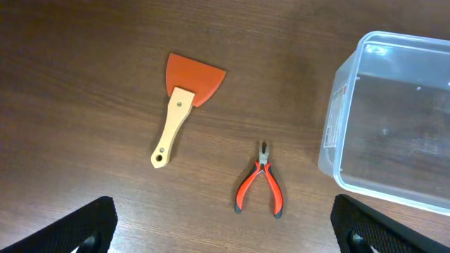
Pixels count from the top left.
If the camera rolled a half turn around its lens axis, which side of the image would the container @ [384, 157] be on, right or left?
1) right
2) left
2
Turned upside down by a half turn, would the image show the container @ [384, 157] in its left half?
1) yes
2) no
1
